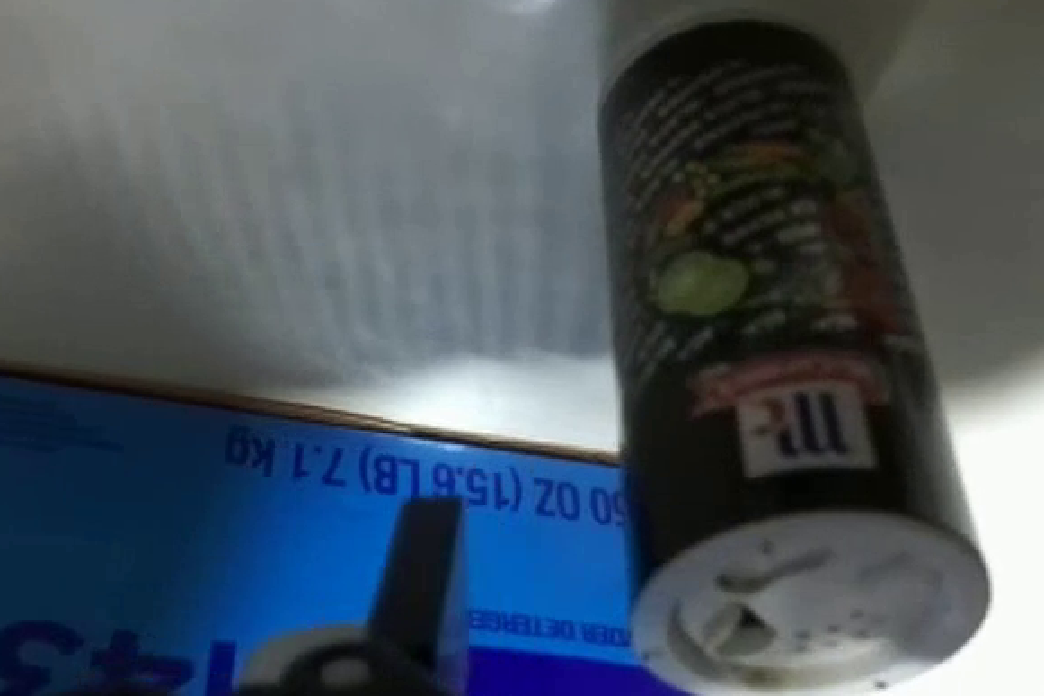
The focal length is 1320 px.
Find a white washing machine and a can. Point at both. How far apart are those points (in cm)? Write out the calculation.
White washing machine: at (124, 144), depth: about 20.8 cm
Can: at (780, 286), depth: about 15.8 cm
Gap in the image plane: about 9.9 cm
Depth gap = 20.8 - 15.8 = 5.0 cm
Total distance = sqrt(gap in the image plane^2 + depth gap^2) = sqrt(9.9^2 + 5.0^2) = 11.1 cm
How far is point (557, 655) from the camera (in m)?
0.235
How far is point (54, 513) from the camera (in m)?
0.223
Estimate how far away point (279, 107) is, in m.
0.205
